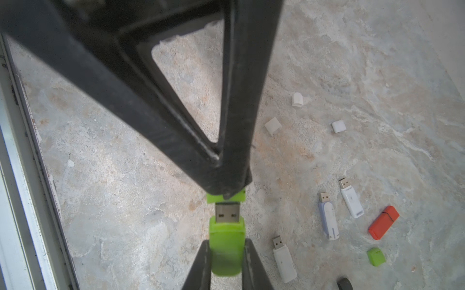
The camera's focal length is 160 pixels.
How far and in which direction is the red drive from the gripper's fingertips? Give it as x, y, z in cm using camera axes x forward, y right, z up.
(14.9, 24.3, -3.8)
